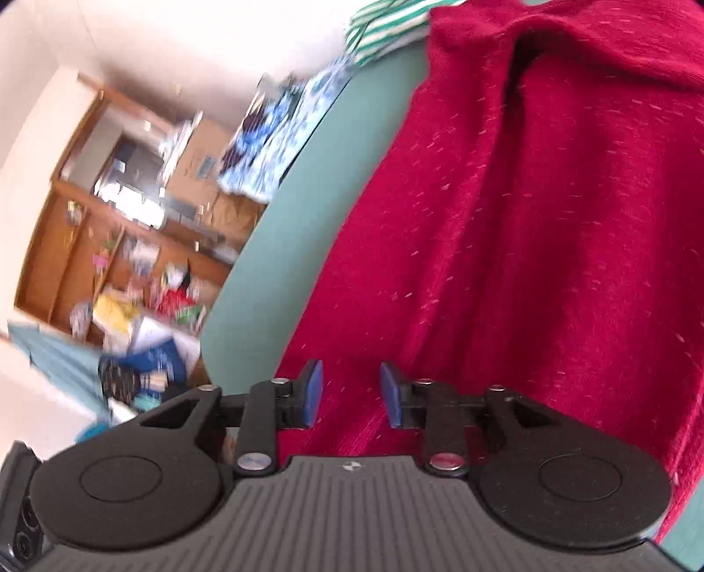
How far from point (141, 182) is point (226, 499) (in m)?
3.479

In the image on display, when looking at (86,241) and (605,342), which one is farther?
(86,241)

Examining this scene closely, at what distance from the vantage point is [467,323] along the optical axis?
0.525 feet

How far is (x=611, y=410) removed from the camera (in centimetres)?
9.8

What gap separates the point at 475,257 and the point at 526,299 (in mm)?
40

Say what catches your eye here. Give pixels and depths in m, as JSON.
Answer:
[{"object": "sweater", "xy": [528, 219], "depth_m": 0.146}]

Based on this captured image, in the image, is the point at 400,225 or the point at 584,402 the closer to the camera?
the point at 584,402

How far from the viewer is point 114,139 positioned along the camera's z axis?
2.146 meters

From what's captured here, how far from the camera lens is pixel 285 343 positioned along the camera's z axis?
0.311 metres

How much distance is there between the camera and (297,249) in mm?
370

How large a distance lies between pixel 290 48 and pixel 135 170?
264.0 cm

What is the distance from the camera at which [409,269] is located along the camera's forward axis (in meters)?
0.187

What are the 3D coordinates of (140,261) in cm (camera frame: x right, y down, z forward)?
(-183.4, -25.6, 231.2)

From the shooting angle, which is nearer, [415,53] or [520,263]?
[520,263]

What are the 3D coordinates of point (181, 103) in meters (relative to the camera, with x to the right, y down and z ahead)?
(-1.042, -1.108, 1.487)

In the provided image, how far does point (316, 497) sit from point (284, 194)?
487 mm

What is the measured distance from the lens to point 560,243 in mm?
130

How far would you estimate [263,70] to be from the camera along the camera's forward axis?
98.6cm
